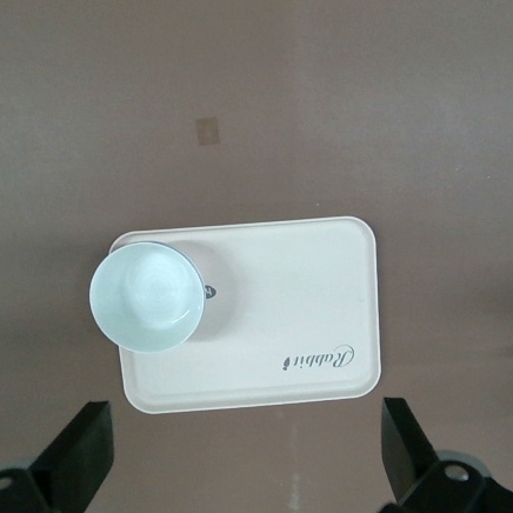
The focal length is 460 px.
**Work out how far left or right the tray at pixel (288,331) is from the claw.
(A) 2.3 cm to the left (B) 2.3 cm to the right**
B

**How far is the light blue cup at pixel (147,294) from my fingertips?
(A) 22.6 cm (B) 38.0 cm**
B

**How far forward of the tool tip is the tray at pixel (288,331), along the tool axis?
(A) 65.1 cm (B) 37.6 cm**
B

